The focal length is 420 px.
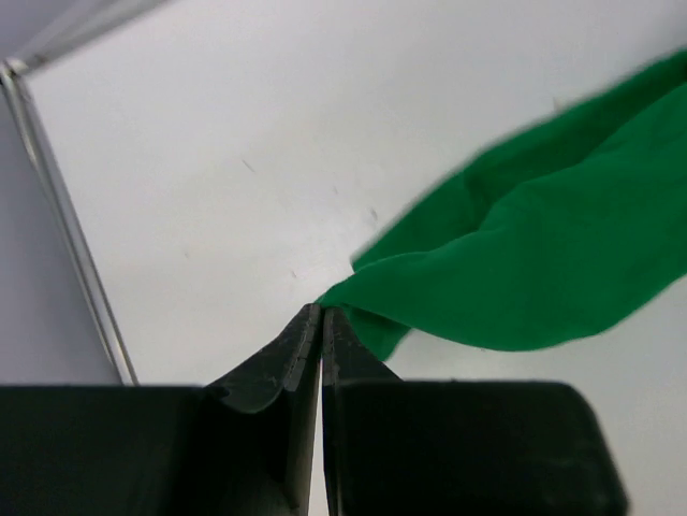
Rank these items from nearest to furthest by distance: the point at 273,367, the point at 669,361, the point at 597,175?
1. the point at 273,367
2. the point at 597,175
3. the point at 669,361

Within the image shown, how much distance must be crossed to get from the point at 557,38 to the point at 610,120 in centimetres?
12.0

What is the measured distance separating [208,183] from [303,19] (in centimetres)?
17.9

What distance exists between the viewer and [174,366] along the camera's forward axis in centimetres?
41.8

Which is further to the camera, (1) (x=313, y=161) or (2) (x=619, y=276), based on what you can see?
(1) (x=313, y=161)

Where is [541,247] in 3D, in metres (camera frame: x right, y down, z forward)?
(0.139, -0.012, 0.286)

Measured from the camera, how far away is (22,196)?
0.448m

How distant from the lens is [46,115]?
17.08 inches

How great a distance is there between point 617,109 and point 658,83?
30 mm

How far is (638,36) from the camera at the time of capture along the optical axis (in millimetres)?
355

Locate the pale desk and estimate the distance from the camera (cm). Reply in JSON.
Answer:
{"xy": [269, 141], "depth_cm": 40.0}

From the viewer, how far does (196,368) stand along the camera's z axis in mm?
415

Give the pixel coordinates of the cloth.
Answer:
(537, 270)

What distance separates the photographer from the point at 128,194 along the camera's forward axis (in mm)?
422

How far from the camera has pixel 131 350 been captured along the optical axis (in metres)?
0.425

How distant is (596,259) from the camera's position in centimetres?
29.1

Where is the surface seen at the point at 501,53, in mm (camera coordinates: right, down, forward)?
(145, -188, 370)

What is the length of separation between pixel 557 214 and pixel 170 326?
0.358m

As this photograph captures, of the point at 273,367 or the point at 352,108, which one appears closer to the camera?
the point at 273,367
